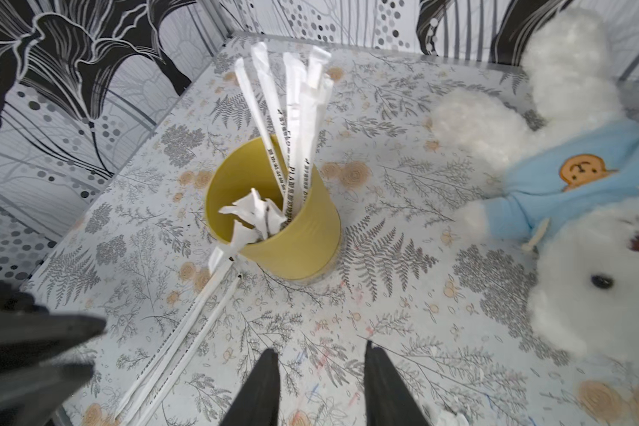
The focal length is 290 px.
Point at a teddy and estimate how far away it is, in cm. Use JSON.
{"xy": [632, 296], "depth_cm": 20.8}
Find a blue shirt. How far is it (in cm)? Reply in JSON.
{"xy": [592, 171], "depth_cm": 24.9}
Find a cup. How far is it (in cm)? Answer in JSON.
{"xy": [296, 253], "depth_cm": 27.9}
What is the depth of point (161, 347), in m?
0.393
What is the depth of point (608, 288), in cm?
21.8
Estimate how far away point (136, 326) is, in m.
0.426
